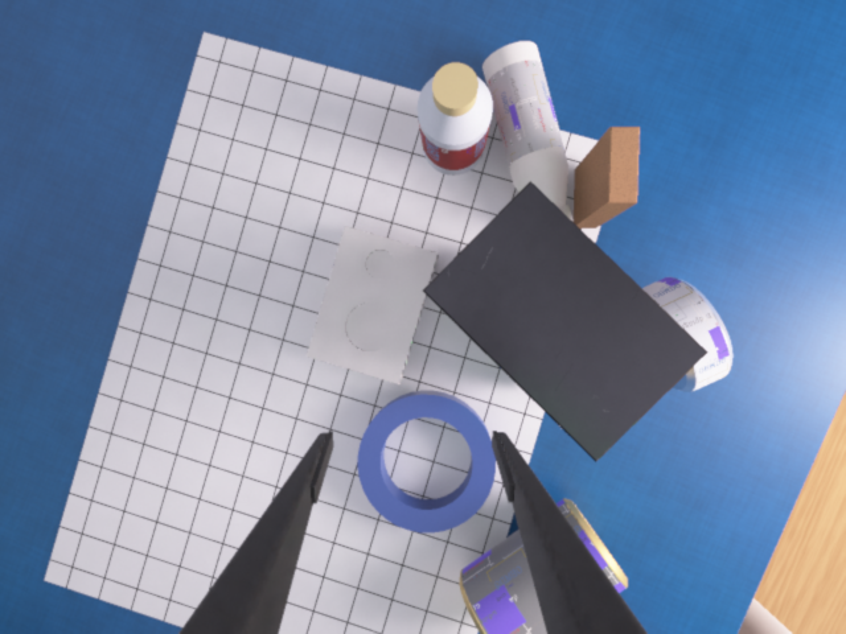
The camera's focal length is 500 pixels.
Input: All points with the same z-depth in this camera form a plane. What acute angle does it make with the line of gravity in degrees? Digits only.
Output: 87
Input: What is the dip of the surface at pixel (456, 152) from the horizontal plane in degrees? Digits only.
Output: 90
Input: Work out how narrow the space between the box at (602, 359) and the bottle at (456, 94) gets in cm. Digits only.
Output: 7.1
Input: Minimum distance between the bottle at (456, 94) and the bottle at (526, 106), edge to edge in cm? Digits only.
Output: 1.0
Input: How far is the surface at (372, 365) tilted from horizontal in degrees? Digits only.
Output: 0
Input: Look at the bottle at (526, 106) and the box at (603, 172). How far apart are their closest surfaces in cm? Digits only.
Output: 0.6
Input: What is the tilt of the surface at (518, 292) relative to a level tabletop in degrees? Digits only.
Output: 0
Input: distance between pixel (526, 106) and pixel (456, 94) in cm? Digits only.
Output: 8.7
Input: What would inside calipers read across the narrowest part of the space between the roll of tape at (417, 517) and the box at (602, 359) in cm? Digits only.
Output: 4.2
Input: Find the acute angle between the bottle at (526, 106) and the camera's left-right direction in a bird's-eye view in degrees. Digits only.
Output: 75
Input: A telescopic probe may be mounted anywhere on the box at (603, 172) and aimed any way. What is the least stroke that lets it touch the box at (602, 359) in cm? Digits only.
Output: 6.4
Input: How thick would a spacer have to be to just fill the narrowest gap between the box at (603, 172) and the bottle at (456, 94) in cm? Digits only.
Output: 7.9
